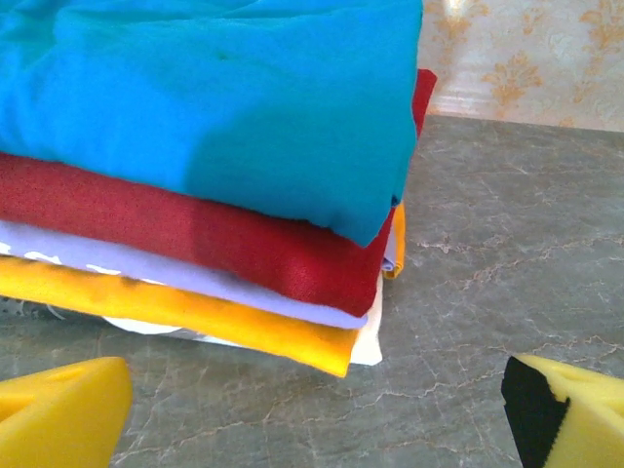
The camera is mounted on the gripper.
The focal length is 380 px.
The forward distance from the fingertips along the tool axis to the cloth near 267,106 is 7 cm.
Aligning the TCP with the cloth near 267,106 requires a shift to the left.
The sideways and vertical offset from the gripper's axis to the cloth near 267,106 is 2 cm left and 5 cm up.
